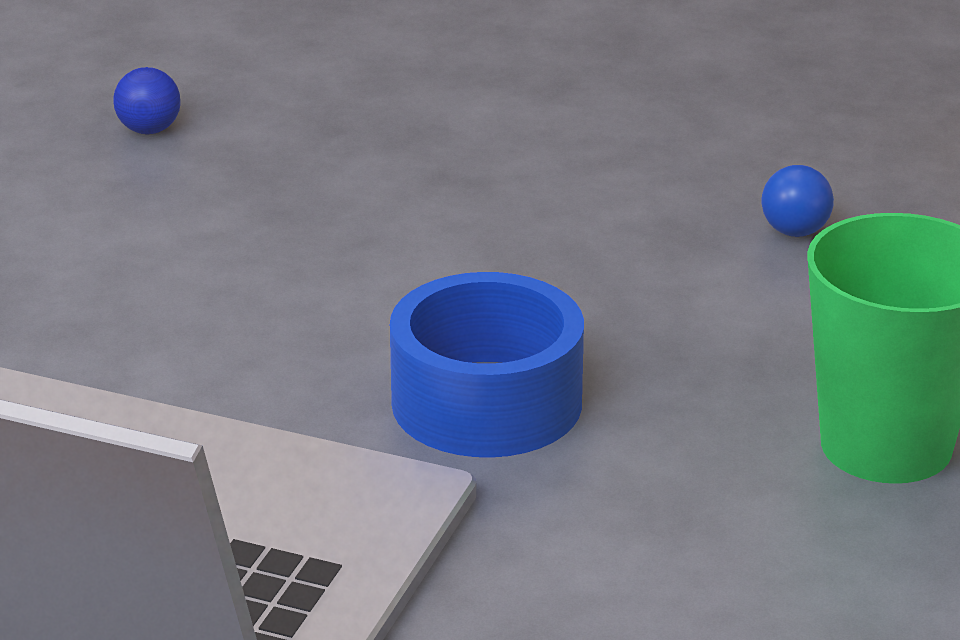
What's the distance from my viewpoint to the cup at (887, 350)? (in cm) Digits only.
116
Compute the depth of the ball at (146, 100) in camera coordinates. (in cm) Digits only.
149
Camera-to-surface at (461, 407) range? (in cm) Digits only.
121
